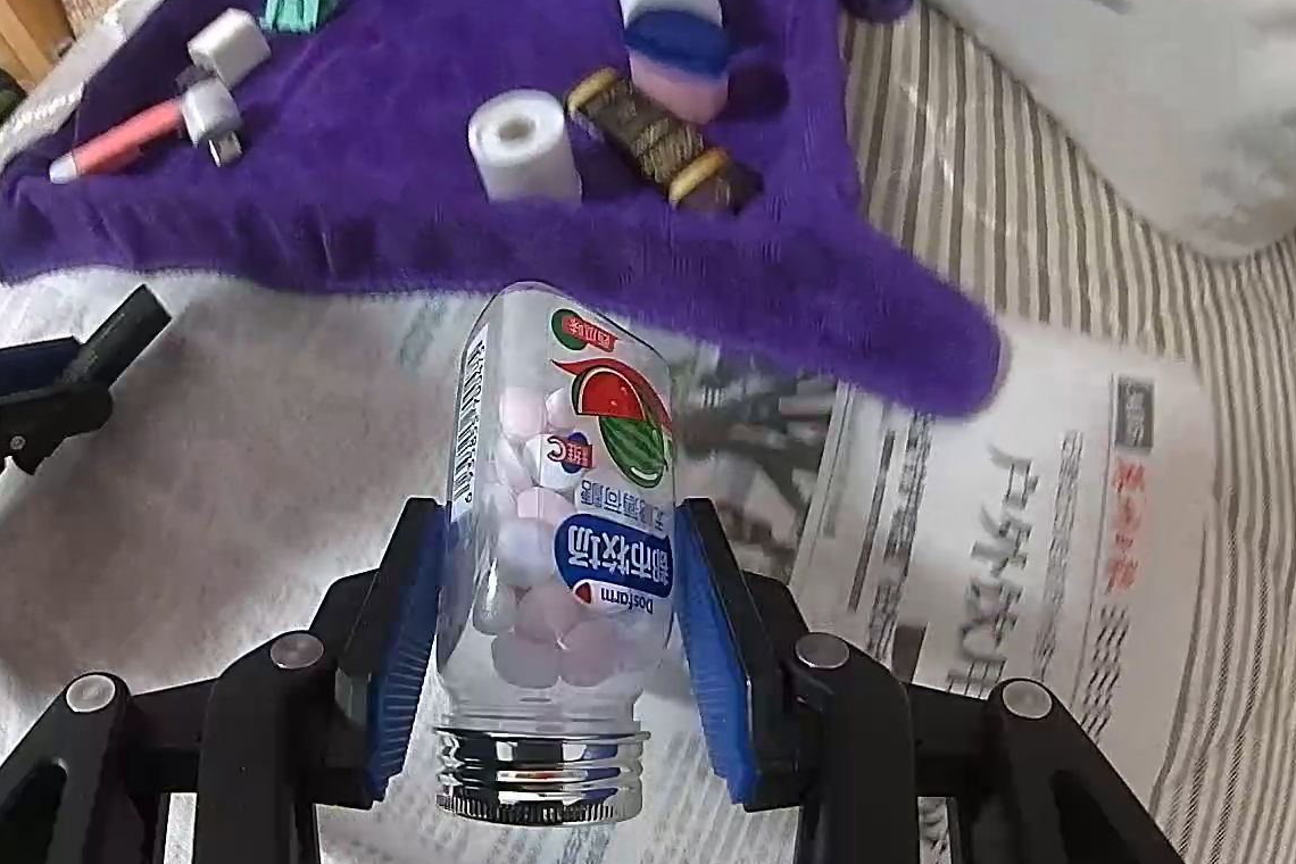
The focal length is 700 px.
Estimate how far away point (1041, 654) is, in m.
0.125
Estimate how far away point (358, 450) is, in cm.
18.9
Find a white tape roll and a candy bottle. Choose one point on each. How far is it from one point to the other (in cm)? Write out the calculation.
White tape roll: at (516, 133), depth: about 20.0 cm
Candy bottle: at (554, 606), depth: about 9.3 cm
Offset in the image plane: about 9.9 cm
Depth offset = 20.0 - 9.3 = 10.7 cm
Total distance = sqrt(offset in the image plane^2 + depth offset^2) = sqrt(9.9^2 + 10.7^2) = 14.6 cm
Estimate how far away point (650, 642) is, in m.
0.098
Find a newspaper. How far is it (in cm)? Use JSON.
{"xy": [1033, 533], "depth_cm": 13.9}
